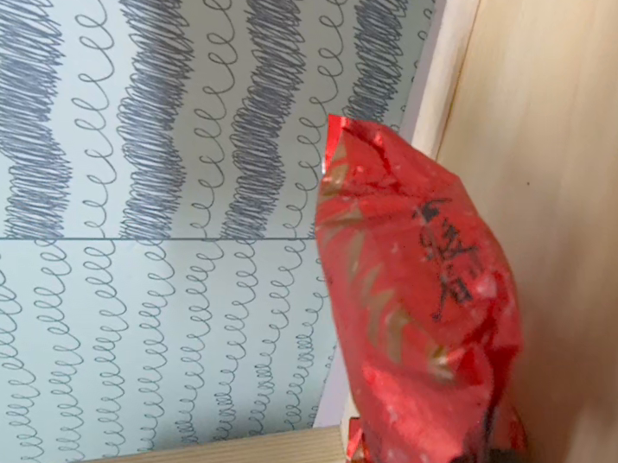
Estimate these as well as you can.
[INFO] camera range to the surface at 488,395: 9.5 cm
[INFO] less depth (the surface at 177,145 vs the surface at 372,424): the surface at 372,424
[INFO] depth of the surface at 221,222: 40.6 cm
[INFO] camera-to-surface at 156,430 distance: 56.4 cm
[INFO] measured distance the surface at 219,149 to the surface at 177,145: 2.2 cm
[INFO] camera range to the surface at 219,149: 36.4 cm
